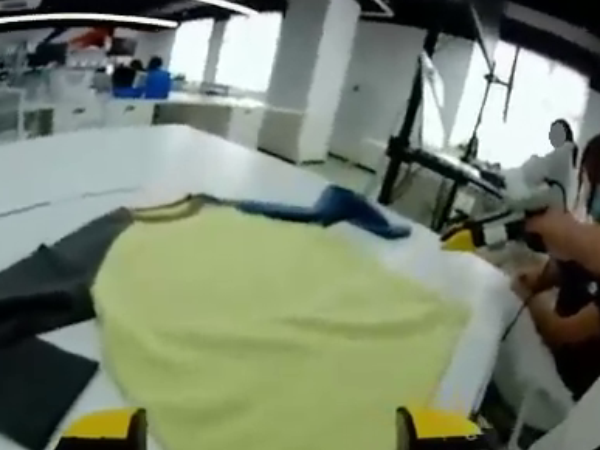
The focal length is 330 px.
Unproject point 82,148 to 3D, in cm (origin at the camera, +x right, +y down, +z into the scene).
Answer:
(-53.9, -21.7, 68.9)

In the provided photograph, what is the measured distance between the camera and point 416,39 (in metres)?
4.016

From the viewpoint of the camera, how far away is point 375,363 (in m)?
0.264

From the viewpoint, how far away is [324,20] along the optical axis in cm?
361.5

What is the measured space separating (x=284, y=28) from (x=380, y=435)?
4.767 metres

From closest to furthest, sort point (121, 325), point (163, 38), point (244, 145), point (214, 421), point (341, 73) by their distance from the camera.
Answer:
point (214, 421), point (121, 325), point (244, 145), point (341, 73), point (163, 38)

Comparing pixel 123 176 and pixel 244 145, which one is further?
pixel 244 145

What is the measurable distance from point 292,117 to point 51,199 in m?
3.987

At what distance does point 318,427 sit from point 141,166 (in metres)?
0.601

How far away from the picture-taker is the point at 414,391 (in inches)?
9.46

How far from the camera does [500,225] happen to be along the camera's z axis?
0.394 meters

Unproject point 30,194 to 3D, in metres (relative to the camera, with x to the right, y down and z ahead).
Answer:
(-0.434, -0.069, 0.403)

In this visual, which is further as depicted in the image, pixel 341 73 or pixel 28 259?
pixel 341 73

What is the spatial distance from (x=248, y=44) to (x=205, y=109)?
292.0cm

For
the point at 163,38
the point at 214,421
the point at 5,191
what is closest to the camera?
the point at 214,421

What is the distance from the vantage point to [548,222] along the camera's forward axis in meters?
0.354

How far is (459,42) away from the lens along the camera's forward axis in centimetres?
368.0

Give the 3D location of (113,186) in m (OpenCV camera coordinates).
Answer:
(-0.310, -0.074, 0.490)

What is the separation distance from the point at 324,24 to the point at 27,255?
4.299m

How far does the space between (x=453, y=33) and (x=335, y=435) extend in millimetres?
5027

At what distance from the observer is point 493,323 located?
373 millimetres

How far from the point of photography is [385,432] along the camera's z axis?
7.83 inches

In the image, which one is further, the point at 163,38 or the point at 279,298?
the point at 163,38
